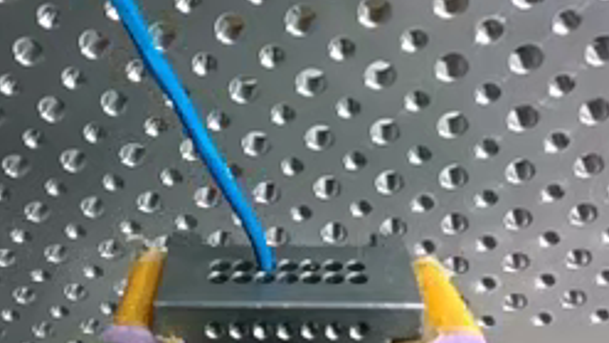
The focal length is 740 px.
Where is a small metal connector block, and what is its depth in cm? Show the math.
Position in the image: (336, 304)
Edges: (160, 295), (423, 305)
Apparent size = √((423 - 160)² + (305 - 295)²) = 263 px
Real size ≈ 4.0 cm
Distance = focal length · real size / apparent size = 740 · 4.0 / 263 = 11.3 cm
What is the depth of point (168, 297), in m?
0.114
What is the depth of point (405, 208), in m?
0.244
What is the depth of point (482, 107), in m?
0.218
